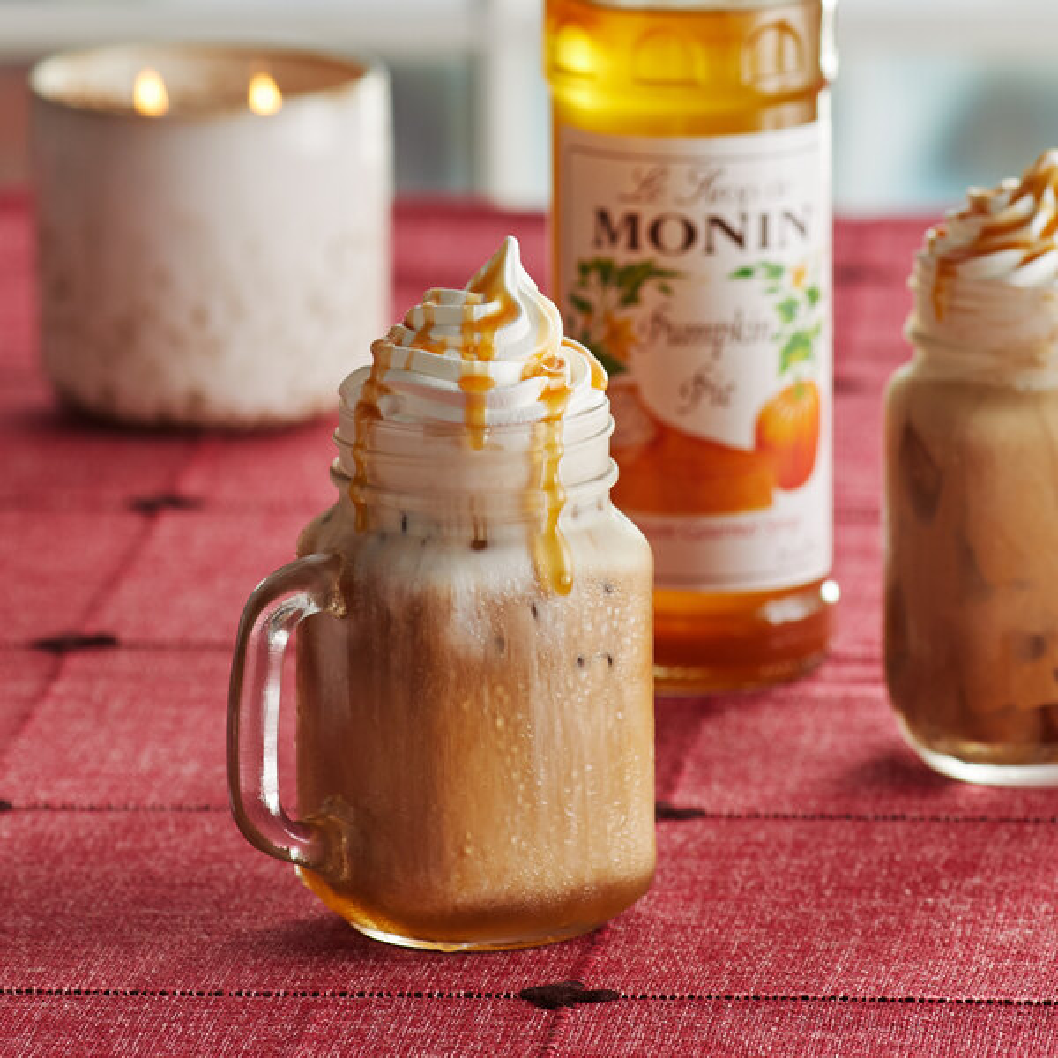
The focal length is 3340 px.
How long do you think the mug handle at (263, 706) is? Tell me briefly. 64 mm, roughly.
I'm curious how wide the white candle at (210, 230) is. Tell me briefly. About 118 mm.
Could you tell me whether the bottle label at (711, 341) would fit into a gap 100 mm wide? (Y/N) Y
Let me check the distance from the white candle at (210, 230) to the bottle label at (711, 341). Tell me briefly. I get 261 mm.
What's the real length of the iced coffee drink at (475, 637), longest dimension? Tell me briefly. I'd put the iced coffee drink at (475, 637) at 157 mm.
